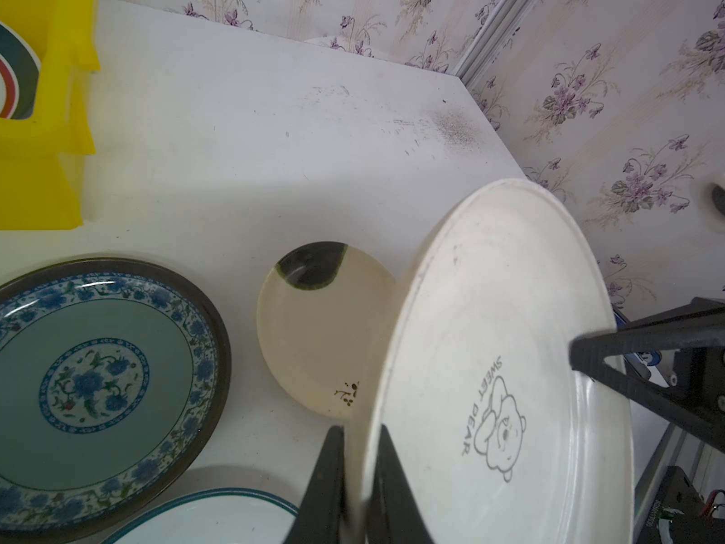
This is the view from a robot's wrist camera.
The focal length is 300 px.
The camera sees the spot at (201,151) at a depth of 0.304 meters.
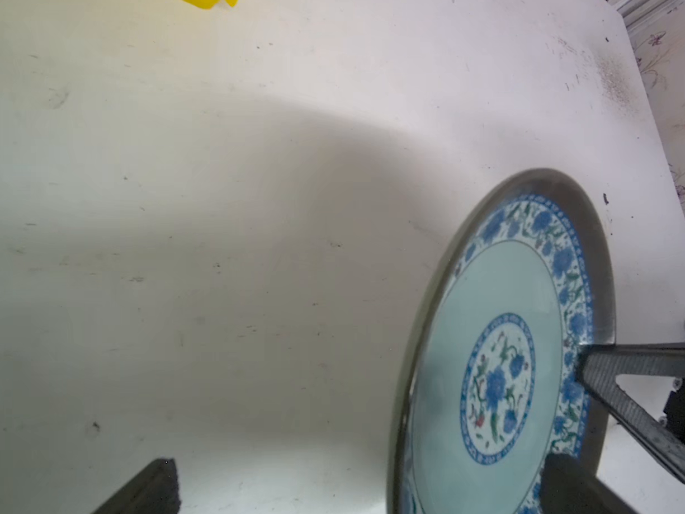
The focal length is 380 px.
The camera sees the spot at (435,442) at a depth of 0.116 meters.
